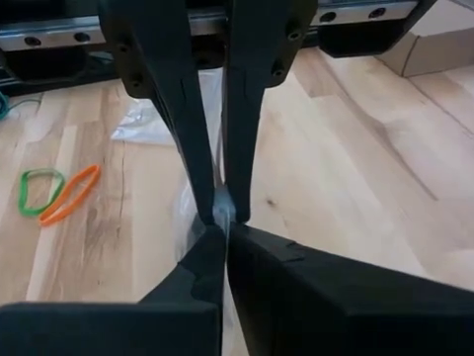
wrist frame vert delta from the tool axis to the small cardboard box seen at column 442, row 44 (mm): 73 up
the small cardboard box seen at column 442, row 44 z distance from camera (mm): 379
L/R of the small cardboard box seen at column 442, row 44 w.r.t. gripper: right
